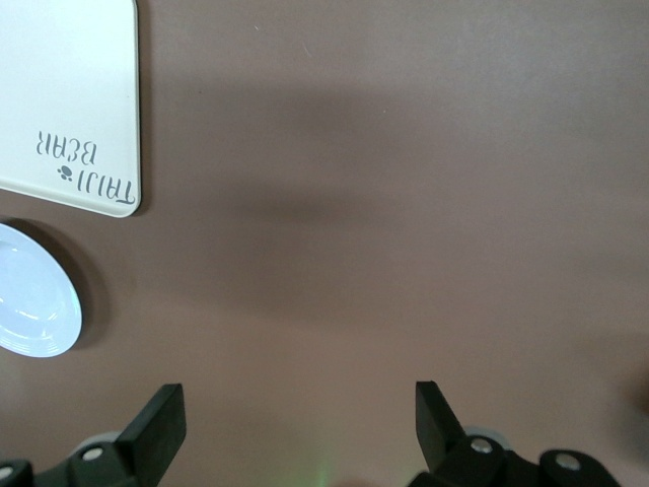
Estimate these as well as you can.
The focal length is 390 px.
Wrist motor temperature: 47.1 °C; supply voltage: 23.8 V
Input: Depth estimate for the spot at pixel x=147, y=263, please. Use m. No need to be exact. Digits only.
Output: 0.52
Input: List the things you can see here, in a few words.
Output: White board with lettering, round white dish, black gripper fingers, brown surface.
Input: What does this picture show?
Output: A wrist camera looks down on a mostly bare brown surface, with a white lettered board and a round white dish at the left and two black gripper fingers at the bottom.
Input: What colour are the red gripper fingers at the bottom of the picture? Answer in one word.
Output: Black.
Input: What's the depth to the plate at x=29, y=294 (m)? No need to be exact. Digits only.
Output: 0.57
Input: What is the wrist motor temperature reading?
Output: The wrist motor temperature is 47.1 °C.
